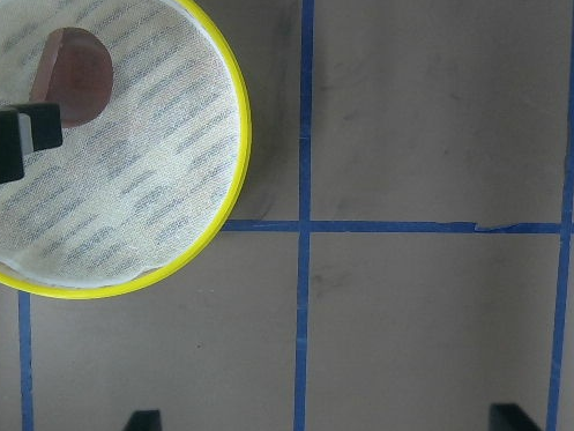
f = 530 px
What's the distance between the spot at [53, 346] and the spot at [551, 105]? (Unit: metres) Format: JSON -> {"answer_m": 0.486}
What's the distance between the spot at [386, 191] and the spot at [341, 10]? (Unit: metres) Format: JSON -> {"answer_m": 0.158}
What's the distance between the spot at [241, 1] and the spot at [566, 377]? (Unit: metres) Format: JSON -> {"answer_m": 0.447}
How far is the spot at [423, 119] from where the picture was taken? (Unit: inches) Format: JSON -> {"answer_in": 18.3}
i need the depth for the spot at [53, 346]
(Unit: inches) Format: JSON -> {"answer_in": 18.4}
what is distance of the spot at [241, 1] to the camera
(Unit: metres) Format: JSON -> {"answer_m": 0.447}
